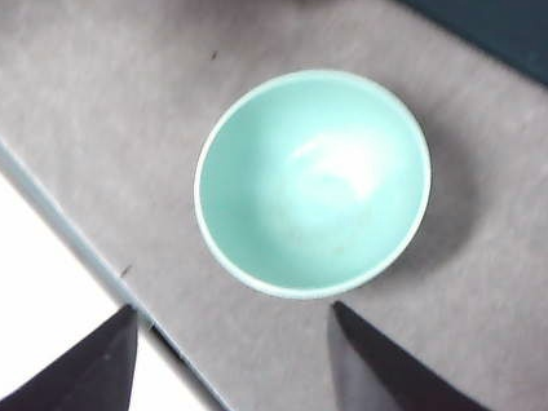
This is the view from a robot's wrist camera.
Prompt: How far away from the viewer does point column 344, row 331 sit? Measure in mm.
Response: approximately 108mm

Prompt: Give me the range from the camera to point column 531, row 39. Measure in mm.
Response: approximately 337mm

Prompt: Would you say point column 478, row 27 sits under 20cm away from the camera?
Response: no

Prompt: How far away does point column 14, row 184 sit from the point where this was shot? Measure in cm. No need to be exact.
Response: approximately 41cm

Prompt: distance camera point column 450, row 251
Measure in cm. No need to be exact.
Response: approximately 32cm

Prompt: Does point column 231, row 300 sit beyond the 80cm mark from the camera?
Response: no

